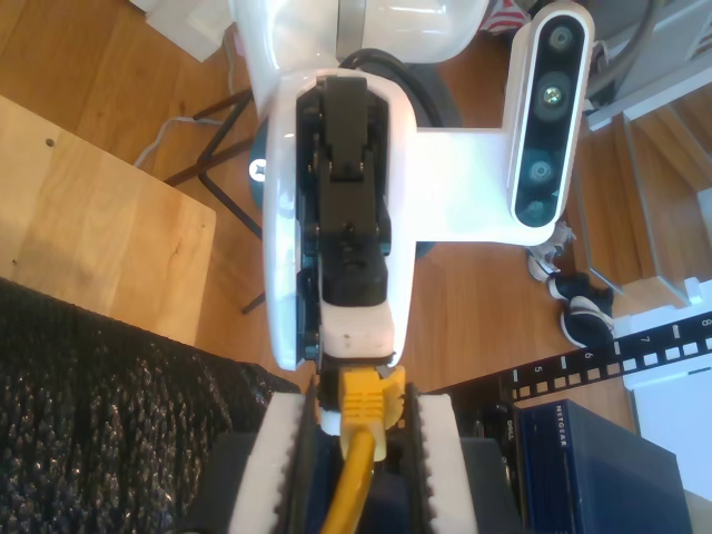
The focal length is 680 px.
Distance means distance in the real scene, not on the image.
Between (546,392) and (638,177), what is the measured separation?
2481 millimetres

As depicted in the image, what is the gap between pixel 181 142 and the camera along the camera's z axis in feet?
5.335

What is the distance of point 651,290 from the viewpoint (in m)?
2.636

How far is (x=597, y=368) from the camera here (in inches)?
22.38

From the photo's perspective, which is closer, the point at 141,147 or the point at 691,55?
the point at 141,147

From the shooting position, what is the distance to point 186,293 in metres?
0.713

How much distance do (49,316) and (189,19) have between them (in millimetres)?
1341

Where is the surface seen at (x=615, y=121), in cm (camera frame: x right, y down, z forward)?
(111.9, -63.6, 303.6)

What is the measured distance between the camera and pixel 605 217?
2.845 m

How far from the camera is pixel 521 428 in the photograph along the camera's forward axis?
0.565m

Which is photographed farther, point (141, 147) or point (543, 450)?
point (141, 147)

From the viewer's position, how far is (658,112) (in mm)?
2923

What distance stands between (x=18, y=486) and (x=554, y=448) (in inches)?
15.10

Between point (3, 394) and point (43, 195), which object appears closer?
point (3, 394)

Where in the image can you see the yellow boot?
[366, 406]

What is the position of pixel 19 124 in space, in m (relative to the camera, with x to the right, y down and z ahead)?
(-0.323, -0.132, 0.640)

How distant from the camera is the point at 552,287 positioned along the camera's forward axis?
9.180 ft

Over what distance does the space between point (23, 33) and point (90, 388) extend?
1.191 m
